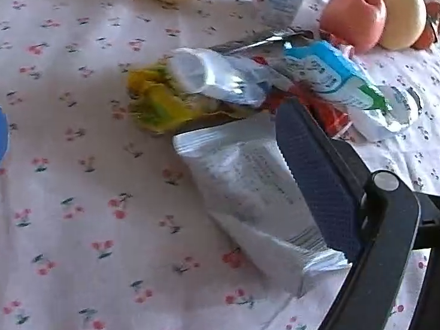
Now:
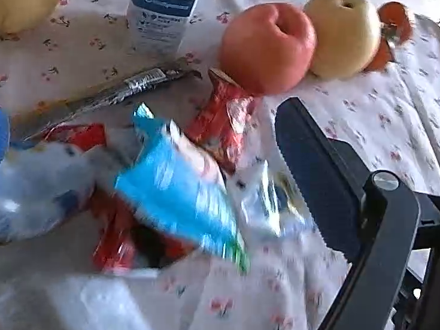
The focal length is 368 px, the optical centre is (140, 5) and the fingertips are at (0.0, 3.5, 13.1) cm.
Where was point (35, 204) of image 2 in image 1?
[250, 83]
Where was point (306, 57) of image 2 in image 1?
[381, 24]
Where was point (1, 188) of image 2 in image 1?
[227, 70]
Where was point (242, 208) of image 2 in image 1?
[363, 108]
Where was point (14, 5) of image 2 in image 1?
out of view
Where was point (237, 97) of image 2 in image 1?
[343, 44]
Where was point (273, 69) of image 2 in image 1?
[362, 29]
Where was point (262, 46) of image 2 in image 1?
[354, 12]
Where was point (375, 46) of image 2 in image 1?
[422, 26]
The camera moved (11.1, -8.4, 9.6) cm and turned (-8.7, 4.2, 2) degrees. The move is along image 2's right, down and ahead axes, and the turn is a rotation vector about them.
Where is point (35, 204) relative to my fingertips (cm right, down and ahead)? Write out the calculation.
Same point in image 1: (250, 83)
Lens distortion: too large to triangulate
Depth by eye: about 15.7 cm
Right of the camera: about -5.2 cm
Down from the camera: about 9.8 cm
Offset = (right, down, depth) - fingertips = (-5.2, 9.8, 15.7) - (0.0, 3.5, 13.1) = (-5.2, 6.3, 2.6) cm
Between the fingers? no
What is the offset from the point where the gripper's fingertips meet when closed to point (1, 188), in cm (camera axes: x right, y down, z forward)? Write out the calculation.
Same point in image 1: (227, 70)
Lens distortion: too large to triangulate
Depth by eye: about 14.9 cm
Right of the camera: about -6.6 cm
Down from the camera: about 8.6 cm
Offset = (right, down, depth) - fingertips = (-6.6, 8.6, 14.9) - (0.0, 3.5, 13.1) = (-6.6, 5.1, 1.8) cm
Between the fingers? no
